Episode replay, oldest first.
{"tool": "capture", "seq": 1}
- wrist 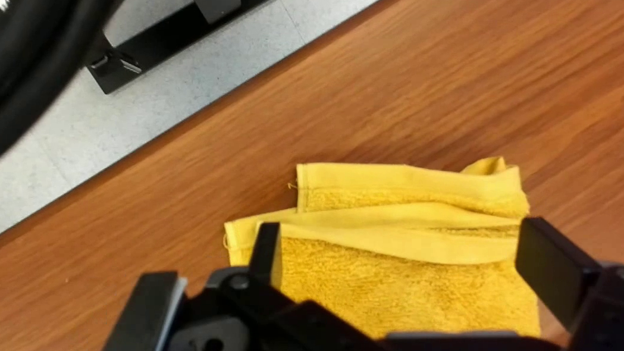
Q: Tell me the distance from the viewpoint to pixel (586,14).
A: Roughly 25.2 centimeters.
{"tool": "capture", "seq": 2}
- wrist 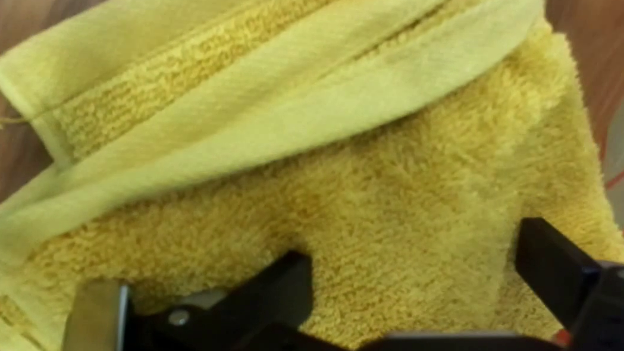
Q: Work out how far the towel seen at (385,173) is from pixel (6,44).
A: Roughly 11.1 centimeters.
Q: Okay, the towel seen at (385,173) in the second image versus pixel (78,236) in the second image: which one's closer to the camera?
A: I'd say pixel (78,236) in the second image.
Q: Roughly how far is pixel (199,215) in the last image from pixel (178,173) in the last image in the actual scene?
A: Looks like 1.6 centimeters.
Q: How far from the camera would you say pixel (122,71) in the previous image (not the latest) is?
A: That's 98.0 centimeters.
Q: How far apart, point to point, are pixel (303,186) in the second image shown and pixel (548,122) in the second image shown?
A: Straight line: 8.7 centimeters.
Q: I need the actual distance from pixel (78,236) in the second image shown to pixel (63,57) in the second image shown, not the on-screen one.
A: I get 4.7 centimeters.
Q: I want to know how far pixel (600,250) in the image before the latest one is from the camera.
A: Close to 27.1 centimeters.
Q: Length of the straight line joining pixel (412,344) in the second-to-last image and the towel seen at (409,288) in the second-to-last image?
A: Looks like 17.4 centimeters.
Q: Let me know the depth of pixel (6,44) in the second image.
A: About 11.6 centimeters.
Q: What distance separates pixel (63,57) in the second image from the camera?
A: Estimated at 11.3 centimeters.
